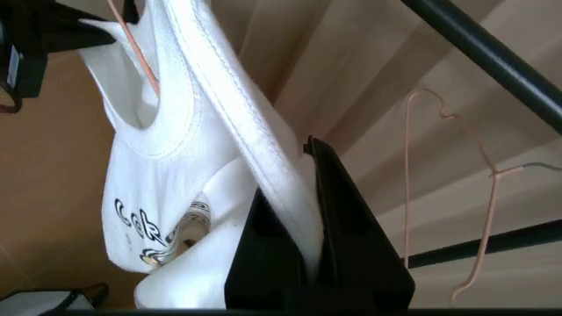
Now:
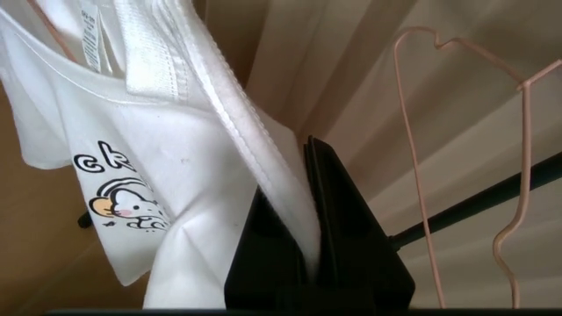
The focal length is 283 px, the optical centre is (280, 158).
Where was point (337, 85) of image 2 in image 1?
[353, 118]
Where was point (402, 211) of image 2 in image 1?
[392, 237]
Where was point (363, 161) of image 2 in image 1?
[365, 187]
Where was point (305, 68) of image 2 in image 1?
[326, 97]
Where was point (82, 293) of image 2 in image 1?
[93, 257]
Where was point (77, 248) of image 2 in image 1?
[93, 215]
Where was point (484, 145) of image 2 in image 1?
[472, 198]
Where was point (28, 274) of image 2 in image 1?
[48, 231]
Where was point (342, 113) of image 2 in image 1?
[352, 143]
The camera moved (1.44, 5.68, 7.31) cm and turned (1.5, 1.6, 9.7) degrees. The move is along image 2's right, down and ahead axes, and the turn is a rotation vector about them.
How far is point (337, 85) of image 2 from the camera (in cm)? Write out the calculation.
In image 1: (353, 118)
Lens distortion: small
With the camera's turn undone = (353, 118) rotated by (-1.5, -1.6, -9.7) degrees = (337, 115)
Parallax in y = 115 - 85 = 30 px
Pixels from centre = 115 - 158 = -43 px
Depth = (focal length * move down - pixels from centre * move ahead) / parallax = (283 * 5.68 - (-43) * 7.31) / 30 = (1607.44 - (-314.33)) / 30 = 1921.77 / 30 = 64.1 cm
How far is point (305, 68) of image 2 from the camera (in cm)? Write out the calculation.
In image 1: (326, 97)
Lens distortion: small
With the camera's turn undone = (326, 97) rotated by (-1.5, -1.6, -9.7) degrees = (308, 99)
Parallax in y = 99 - 68 = 31 px
Pixels from centre = 99 - 158 = -59 px
Depth = (focal length * move down - pixels from centre * move ahead) / parallax = (283 * 5.68 - (-59) * 7.31) / 31 = (1607.44 - (-431.29)) / 31 = 2038.73 / 31 = 65.8 cm
